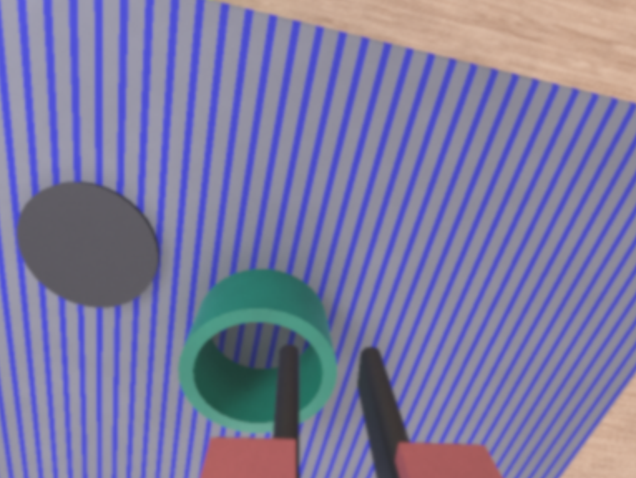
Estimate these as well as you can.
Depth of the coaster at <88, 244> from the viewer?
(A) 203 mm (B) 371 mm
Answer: A
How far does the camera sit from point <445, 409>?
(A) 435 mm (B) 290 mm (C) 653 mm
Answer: B
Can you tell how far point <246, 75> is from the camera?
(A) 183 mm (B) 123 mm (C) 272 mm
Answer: A
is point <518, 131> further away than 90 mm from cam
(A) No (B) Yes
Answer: B
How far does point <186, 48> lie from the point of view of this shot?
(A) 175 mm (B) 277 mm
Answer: A
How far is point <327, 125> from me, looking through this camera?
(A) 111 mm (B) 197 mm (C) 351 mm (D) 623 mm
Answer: B
